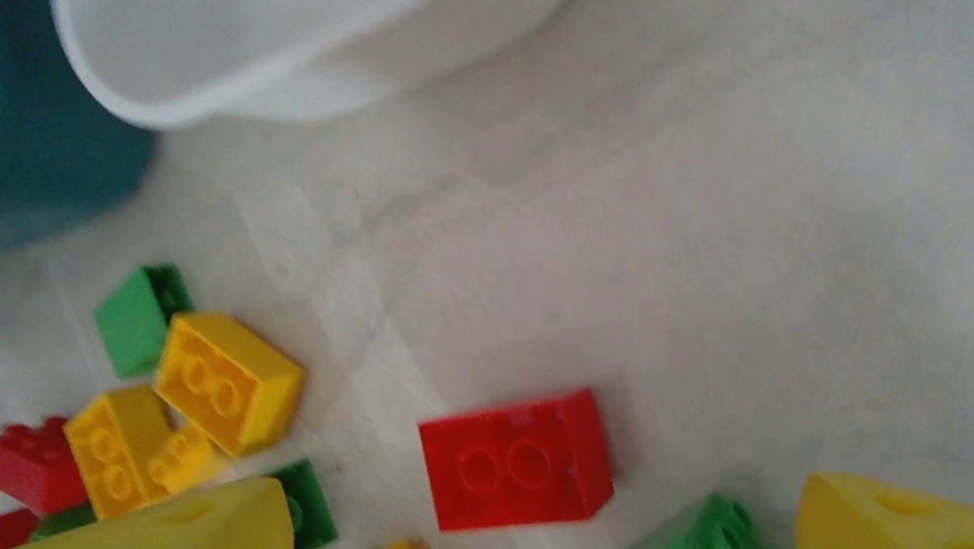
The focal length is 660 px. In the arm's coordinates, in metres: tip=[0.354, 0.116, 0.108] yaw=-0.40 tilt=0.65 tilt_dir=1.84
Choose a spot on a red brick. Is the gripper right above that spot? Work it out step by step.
Red brick: pixel (513, 458)
Going straight down, the gripper lands at: (690, 401)
Gap right in the image ≈ -0.043 m
Gap up in the image ≈ -0.015 m
Image right, in the arm's axes = (cos(yaw), sin(yaw)) = (cos(-0.40), sin(-0.40)) = (0.921, -0.389)
Image up, in the arm's axes = (-sin(yaw), cos(yaw)) = (0.389, 0.921)
Move = gap right · image right + gap up · image up = -0.043 · (0.921, -0.389) + (-0.015) · (0.389, 0.921) = (-0.045, 0.003) m
New position = tip + move = (0.354, 0.116) + (-0.045, 0.003) = (0.309, 0.119) m
Length of the move = √((-0.045)² + 0.003²) = 0.045 m
Lined up (within 0.02 m)? 0.045 ≥ 0.02, so no
